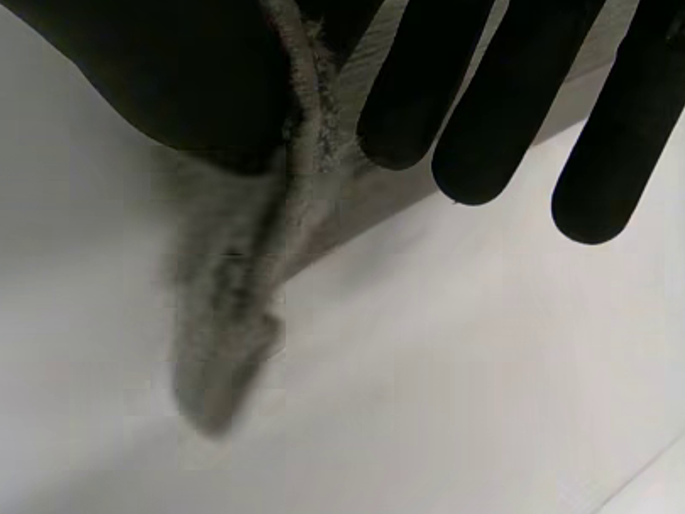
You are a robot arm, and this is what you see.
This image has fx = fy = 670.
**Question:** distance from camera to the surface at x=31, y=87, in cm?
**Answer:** 17.9 cm.

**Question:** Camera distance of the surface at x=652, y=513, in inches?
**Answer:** 11.5 in.

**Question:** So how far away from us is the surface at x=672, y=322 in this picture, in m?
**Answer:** 0.303 m.

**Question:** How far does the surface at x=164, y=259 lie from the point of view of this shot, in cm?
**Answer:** 19.4 cm.

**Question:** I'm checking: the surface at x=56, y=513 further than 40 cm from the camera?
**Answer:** No.

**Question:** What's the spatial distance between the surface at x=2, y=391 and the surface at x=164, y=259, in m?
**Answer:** 0.052 m.

